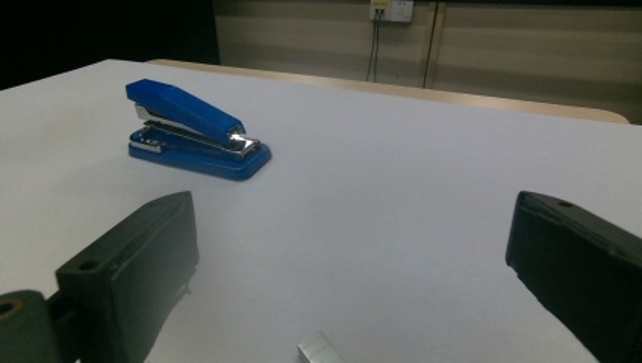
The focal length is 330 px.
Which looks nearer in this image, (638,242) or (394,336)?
(638,242)

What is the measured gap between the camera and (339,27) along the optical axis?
1440mm

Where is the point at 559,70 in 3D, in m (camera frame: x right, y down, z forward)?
(0.925, -0.428, 1.263)

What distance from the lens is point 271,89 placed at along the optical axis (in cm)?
43.9

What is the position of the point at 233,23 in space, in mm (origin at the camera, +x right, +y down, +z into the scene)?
(-420, -764, 1588)

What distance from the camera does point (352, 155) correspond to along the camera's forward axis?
0.30m

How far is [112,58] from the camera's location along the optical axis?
952mm

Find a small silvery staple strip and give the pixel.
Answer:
(321, 353)

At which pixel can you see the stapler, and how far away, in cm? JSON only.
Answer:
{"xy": [193, 130], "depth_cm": 28.3}

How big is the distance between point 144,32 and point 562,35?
1462 mm

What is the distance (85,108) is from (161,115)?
0.19m

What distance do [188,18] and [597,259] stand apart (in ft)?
4.47

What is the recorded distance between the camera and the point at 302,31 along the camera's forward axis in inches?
59.10

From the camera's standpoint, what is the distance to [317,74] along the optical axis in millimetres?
1582

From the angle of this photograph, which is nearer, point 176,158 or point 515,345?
point 515,345

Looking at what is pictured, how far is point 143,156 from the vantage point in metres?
0.29

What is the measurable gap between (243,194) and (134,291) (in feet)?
0.63

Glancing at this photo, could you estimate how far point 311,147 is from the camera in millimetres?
309

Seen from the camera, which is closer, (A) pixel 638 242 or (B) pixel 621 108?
(A) pixel 638 242
